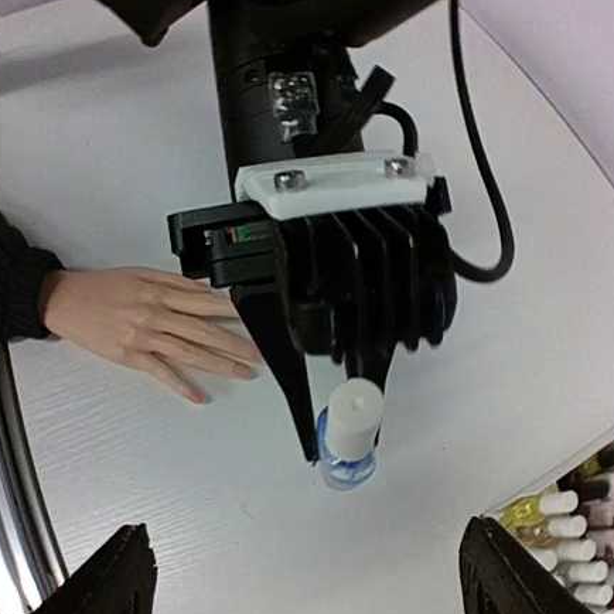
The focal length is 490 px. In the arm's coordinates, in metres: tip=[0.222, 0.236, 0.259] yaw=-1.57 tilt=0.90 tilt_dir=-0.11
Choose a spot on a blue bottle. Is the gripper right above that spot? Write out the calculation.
Blue bottle: pixel (348, 425)
Spot straight below the gripper: (255, 527)
Offset right in the image: about 0.020 m
Offset up in the image: about 0.036 m
Image right, in the arm's axes = (cos(yaw), sin(yaw)) = (cos(-1.57), sin(-1.57)) = (0.001, -1.000)
Image up, in the arm's axes = (-sin(yaw), cos(yaw)) = (1.000, 0.001)
Move = offset right * image right + offset up * image up = 0.020 * (0.001, -1.000) + 0.036 * (1.000, 0.001) = (0.036, -0.020) m
Goal = tip + move = (0.222, 0.236) + (0.036, -0.020) = (0.258, 0.216) m
Length of the move = sqrt(0.036^2 + (-0.020)^2) = 0.041 m
Lined up (within 0.02 m)? 0.041 >= 0.02, so no
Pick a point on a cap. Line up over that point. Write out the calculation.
Cap: pixel (562, 526)
Spot straight below the gripper: (255, 527)
Offset right in the image: about 0.222 m
Offset up in the image: about -0.017 m
Image right, in the arm's axes = (cos(yaw), sin(yaw)) = (cos(-1.57), sin(-1.57)) = (0.001, -1.000)
Image up, in the arm's axes = (-sin(yaw), cos(yaw)) = (1.000, 0.001)
Move = offset right * image right + offset up * image up = 0.222 * (0.001, -1.000) + (-0.017) * (1.000, 0.001) = (-0.017, -0.222) m
Goal = tip + move = (0.222, 0.236) + (-0.017, -0.222) = (0.205, 0.014) m
Length of the move = sqrt((-0.017)^2 + (-0.222)^2) = 0.223 m
Lined up to begin with (within 0.02 m)? 0.223 >= 0.02, so no
